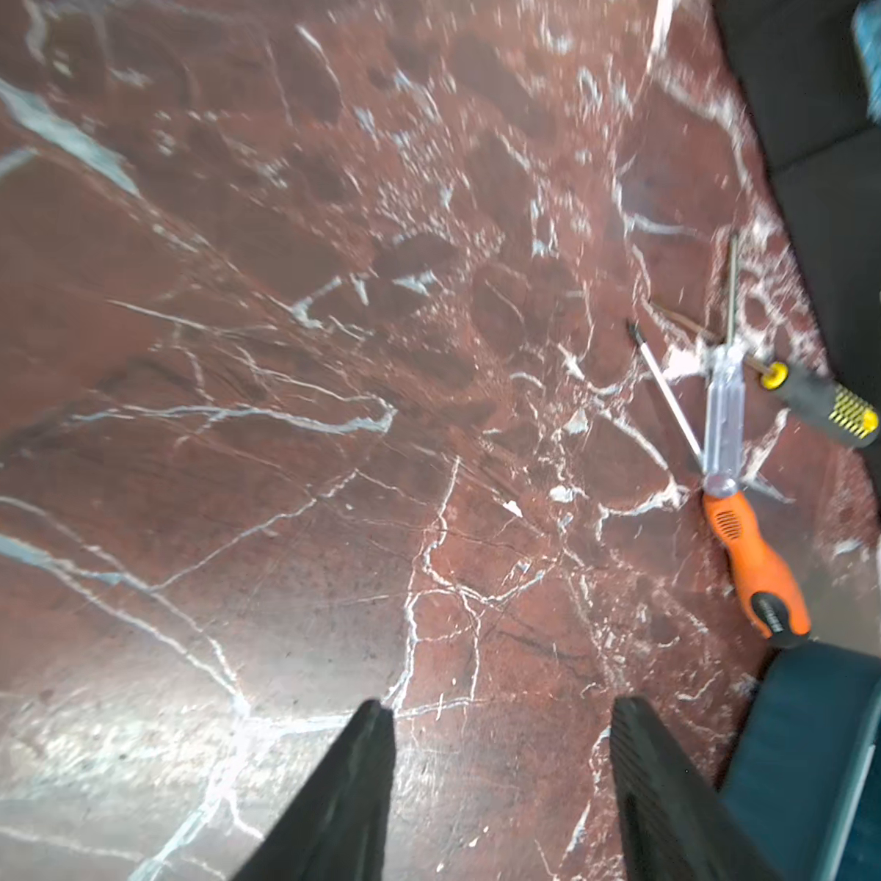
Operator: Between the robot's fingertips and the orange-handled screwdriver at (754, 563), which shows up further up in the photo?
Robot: the orange-handled screwdriver at (754, 563)
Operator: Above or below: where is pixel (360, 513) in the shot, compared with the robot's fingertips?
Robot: above
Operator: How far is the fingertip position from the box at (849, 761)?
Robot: 24.6 centimeters
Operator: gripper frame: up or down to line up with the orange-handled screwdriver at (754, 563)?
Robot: down
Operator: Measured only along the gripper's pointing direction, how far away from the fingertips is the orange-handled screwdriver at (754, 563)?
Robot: 14.5 centimeters
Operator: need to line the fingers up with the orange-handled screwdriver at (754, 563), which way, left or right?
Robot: right
